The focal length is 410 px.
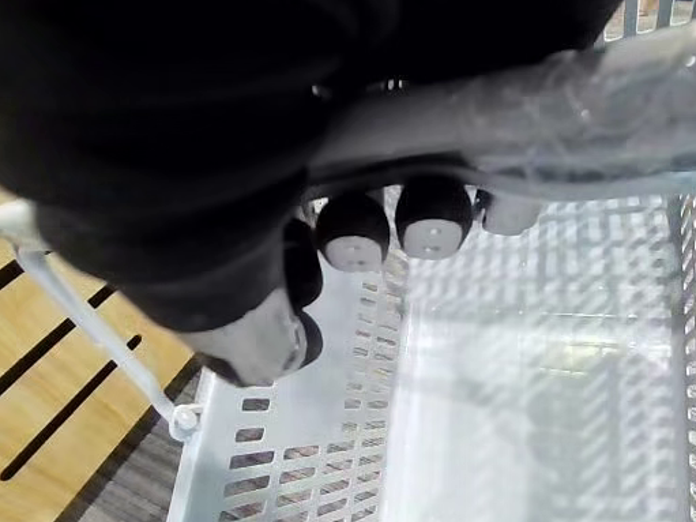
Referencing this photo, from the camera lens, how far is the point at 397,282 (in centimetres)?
34.4

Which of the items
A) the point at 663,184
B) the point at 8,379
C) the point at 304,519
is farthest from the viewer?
the point at 8,379

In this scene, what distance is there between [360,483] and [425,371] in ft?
0.30

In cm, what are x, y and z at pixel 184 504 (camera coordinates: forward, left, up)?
(17.3, 6.8, -10.2)

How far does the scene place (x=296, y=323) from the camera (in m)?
0.10

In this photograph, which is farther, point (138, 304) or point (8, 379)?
point (8, 379)

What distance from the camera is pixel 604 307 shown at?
0.28m

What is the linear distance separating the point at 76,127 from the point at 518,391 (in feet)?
1.00

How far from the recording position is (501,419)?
288 millimetres

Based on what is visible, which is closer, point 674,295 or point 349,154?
point 349,154

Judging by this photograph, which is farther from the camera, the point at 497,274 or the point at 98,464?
the point at 98,464

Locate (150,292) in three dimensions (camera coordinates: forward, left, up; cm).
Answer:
(6.5, 3.1, -0.5)

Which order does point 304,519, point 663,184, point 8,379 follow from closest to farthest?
point 663,184, point 304,519, point 8,379

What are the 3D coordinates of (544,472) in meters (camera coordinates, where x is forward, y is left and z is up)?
(0.271, -0.130, -0.140)

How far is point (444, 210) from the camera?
0.08 m

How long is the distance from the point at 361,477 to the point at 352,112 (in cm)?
27.7

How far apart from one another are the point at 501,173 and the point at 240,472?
0.18 meters

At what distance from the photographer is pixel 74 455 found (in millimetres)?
515

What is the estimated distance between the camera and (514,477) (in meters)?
0.28

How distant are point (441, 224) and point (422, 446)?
0.27 metres

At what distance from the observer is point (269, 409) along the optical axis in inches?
8.33

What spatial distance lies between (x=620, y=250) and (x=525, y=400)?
0.13 meters

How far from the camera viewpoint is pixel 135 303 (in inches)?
2.82
